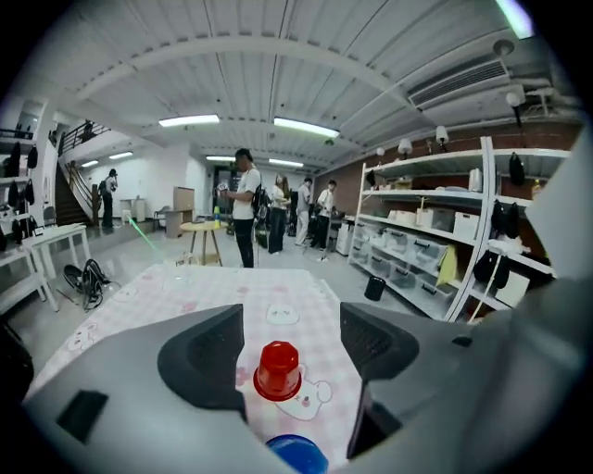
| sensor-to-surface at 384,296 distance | 1.65 m. |
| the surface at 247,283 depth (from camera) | 0.42 m. |
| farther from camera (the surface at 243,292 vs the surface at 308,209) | The surface at 308,209. |
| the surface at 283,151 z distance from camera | 4.40 m. |
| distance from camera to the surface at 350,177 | 3.79 m. |
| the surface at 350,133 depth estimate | 2.72 m. |
